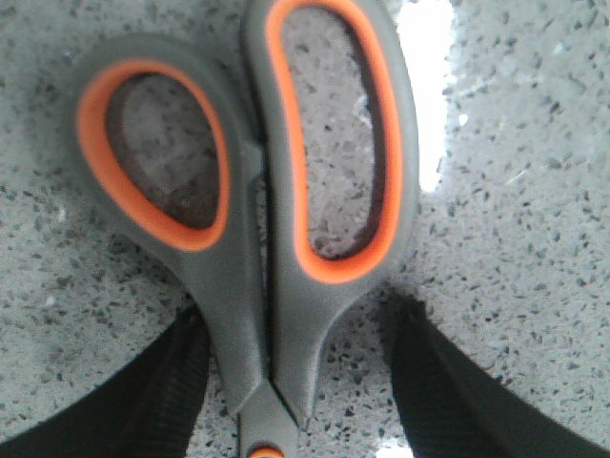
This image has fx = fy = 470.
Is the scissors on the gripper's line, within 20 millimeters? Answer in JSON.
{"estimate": true}
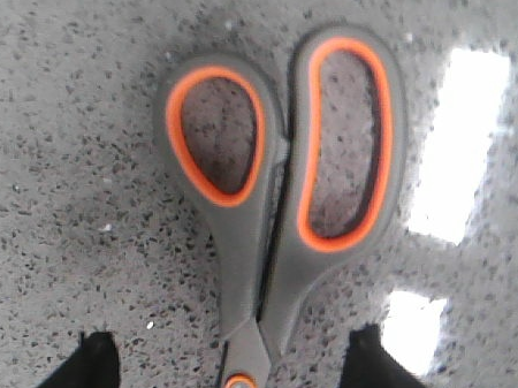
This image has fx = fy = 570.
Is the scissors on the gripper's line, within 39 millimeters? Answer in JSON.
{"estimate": true}
